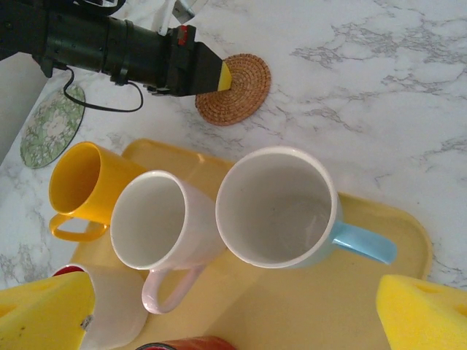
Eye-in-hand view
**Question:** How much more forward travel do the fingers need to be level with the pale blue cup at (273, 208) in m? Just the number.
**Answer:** 0.170

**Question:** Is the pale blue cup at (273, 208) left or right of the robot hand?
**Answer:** right

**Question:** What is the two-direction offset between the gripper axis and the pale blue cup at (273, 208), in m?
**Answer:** right 0.037 and down 0.070

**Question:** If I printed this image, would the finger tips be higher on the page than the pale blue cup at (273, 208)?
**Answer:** no

